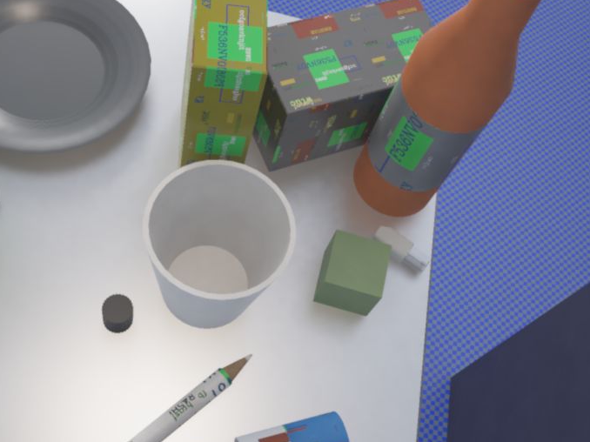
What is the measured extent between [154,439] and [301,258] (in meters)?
0.151

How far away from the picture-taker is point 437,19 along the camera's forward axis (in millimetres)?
1768

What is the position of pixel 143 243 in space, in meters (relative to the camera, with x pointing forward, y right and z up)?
(0.516, -0.098, -0.014)

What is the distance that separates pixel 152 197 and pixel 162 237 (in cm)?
4.5

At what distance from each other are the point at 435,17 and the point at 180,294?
4.855 feet

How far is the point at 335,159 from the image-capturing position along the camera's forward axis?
0.569m

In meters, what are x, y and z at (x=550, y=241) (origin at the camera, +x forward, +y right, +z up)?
(1.576, 0.508, -0.041)

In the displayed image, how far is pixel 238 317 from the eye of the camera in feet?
1.663

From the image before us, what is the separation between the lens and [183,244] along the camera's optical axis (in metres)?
0.505

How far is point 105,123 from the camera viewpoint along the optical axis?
532 mm

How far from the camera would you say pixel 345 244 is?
0.501 m

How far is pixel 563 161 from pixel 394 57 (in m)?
1.248

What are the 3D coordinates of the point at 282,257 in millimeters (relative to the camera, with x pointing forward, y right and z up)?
(437, -7, -20)

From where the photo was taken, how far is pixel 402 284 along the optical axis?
53.7cm

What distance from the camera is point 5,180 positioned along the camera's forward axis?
20.36 inches

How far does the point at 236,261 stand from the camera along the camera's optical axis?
0.518 metres
